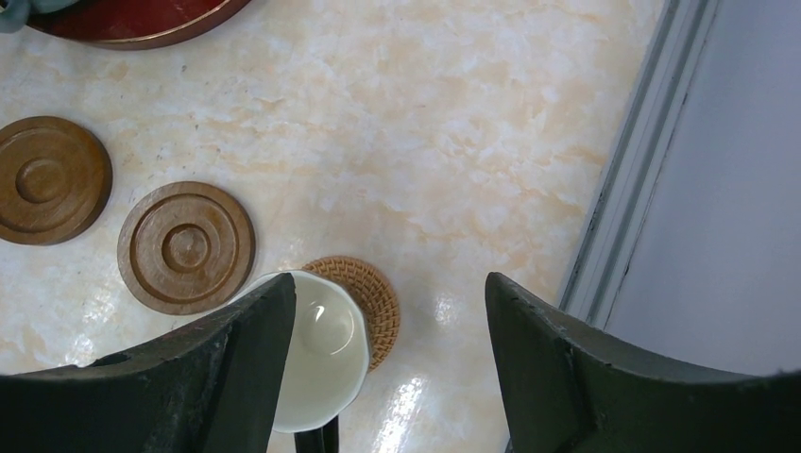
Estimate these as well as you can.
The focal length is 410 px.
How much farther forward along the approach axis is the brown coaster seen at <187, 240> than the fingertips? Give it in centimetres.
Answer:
13.0 centimetres forward.
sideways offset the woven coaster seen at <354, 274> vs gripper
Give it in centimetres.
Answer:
Roughly 3.3 centimetres to the left for the woven coaster seen at <354, 274>.
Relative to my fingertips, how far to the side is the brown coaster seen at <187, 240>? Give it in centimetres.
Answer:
Looks like 17.2 centimetres to the left.
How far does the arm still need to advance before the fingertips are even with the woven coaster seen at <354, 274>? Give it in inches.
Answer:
Estimated 4.2 inches.
